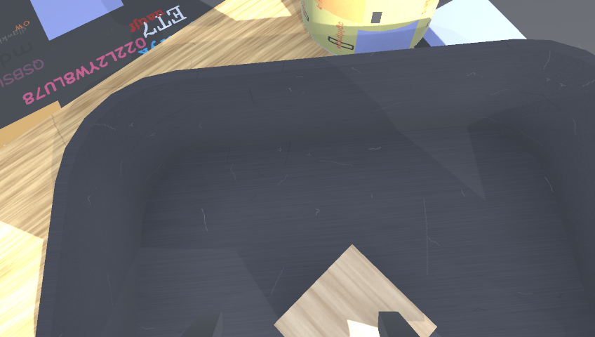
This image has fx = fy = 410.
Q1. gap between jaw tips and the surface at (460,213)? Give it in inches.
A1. 4 in

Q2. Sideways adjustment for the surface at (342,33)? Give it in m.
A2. 0.02 m to the right

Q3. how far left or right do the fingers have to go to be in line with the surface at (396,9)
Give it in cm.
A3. 4 cm to the right

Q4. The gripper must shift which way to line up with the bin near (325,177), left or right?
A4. right

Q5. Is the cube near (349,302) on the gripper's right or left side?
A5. right

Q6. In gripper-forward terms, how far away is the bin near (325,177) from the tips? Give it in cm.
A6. 7 cm

